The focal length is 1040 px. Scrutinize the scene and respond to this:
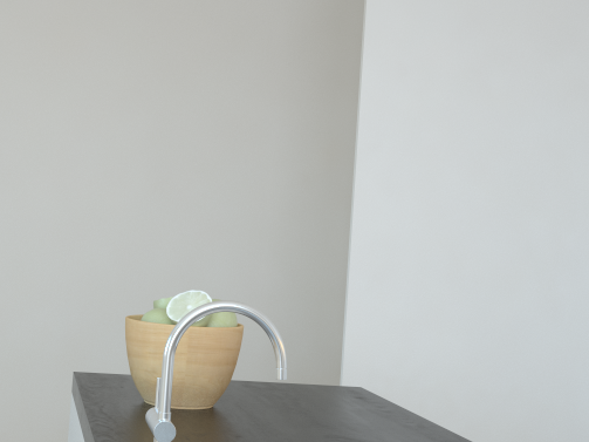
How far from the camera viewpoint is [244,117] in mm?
4430

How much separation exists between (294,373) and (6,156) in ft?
5.00

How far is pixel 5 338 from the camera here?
4.17 m

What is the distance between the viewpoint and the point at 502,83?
10.7ft

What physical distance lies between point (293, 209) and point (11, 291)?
1241 mm

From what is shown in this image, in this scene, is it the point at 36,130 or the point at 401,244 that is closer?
the point at 401,244

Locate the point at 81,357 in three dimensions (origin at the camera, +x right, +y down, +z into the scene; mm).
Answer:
(-882, 564, 4252)

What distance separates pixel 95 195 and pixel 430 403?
176 cm

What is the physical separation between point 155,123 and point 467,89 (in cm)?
157

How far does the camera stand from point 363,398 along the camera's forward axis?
205 centimetres

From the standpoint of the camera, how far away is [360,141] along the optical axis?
3131 mm

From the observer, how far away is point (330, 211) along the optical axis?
452 centimetres

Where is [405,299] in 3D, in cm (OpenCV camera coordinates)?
(33, 23, 317)

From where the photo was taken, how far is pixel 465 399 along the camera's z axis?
3.21 m

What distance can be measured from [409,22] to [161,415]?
2189 mm

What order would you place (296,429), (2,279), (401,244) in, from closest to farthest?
(296,429) → (401,244) → (2,279)

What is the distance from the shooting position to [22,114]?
419cm

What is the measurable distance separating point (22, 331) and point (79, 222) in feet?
1.65

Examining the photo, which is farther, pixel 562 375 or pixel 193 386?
pixel 562 375

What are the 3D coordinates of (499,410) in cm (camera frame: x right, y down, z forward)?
(61, 57, 324)

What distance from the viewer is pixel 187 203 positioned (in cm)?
437

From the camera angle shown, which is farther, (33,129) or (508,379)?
(33,129)

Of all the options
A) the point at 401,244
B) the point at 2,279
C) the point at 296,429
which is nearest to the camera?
the point at 296,429
